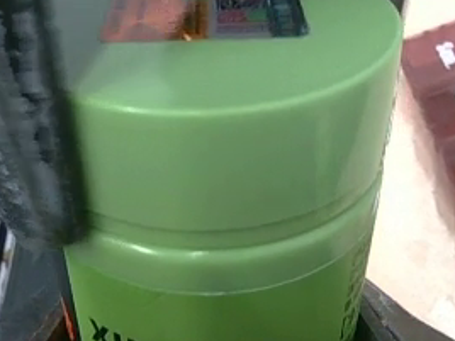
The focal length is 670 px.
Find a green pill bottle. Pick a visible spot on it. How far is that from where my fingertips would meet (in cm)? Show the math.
Where the fingertips would meet: pixel (216, 279), depth ~ 14.9 cm
Green pill bottle: pixel (233, 77), depth ~ 7.2 cm
Forward = object depth - fingertip depth = 7.2 - 14.9 = -7.7 cm
Right of the fingertips ~ 0.3 cm
Down from the fingertips ~ -3.1 cm
Straight-line distance = sqrt(forward**2 + right**2 + down**2) = sqrt((-7.7)**2 + 0.3**2 + (-3.1)**2) = 8.3 cm
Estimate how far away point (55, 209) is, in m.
0.07
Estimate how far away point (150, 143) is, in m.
0.07
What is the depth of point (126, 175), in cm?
7.2
